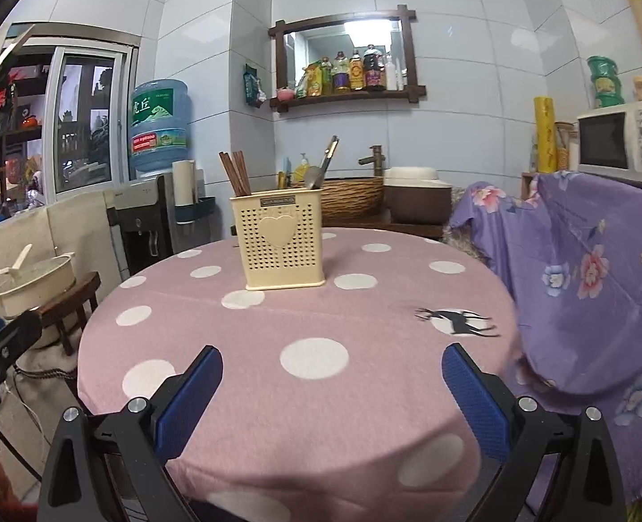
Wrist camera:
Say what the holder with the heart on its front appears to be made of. It appears to be made of plastic.
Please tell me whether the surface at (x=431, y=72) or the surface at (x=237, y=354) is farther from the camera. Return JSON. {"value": "surface at (x=431, y=72)"}
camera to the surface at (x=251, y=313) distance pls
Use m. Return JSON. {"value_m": 0.376}
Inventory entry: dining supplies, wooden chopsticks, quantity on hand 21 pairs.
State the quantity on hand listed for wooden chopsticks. 21 pairs
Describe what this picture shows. Two gripper fingers face a round table with a pink polka-dot cloth and a cream utensil holder on it, in a tiled room with a water jug, a wall shelf of bottles and a purple floral cloth.
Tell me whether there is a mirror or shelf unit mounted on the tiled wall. Yes, there is.
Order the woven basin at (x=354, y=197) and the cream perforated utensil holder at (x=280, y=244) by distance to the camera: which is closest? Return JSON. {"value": "cream perforated utensil holder"}
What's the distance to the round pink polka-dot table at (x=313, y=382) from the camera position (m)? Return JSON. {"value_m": 0.242}
